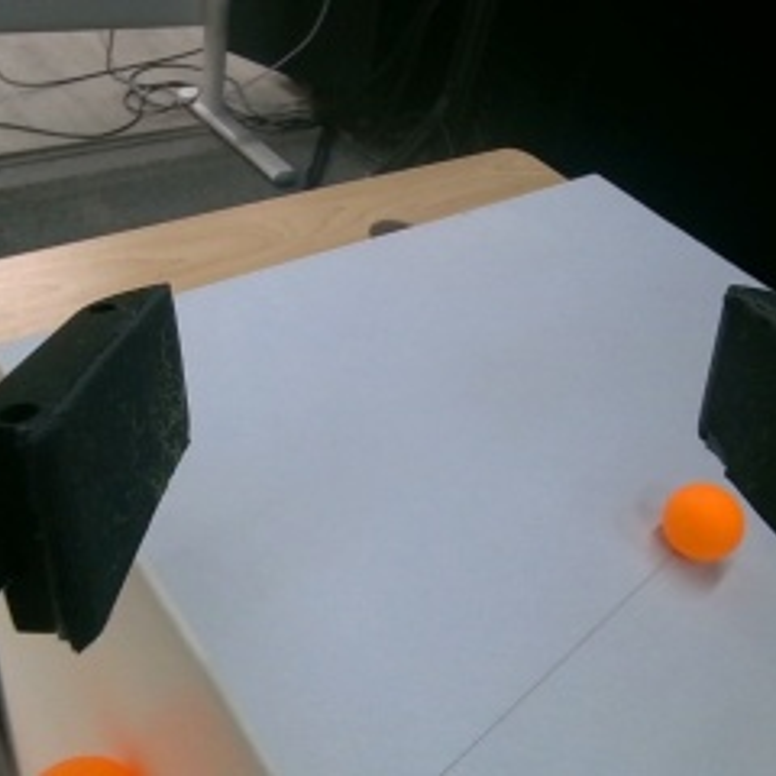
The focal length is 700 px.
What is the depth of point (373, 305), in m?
0.469
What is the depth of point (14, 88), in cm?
195.4
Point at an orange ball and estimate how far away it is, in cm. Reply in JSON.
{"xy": [703, 512], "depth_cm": 35.3}
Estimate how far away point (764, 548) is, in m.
0.393
